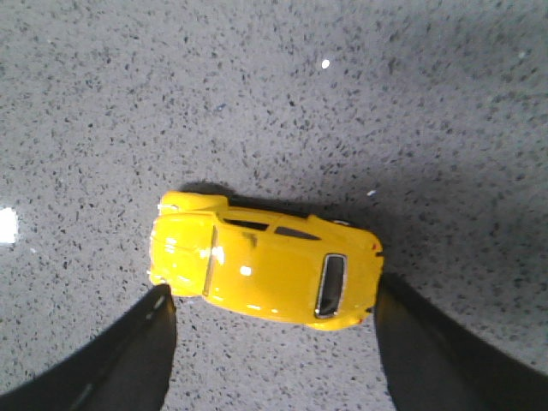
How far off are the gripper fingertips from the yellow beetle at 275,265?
Around 49 mm.

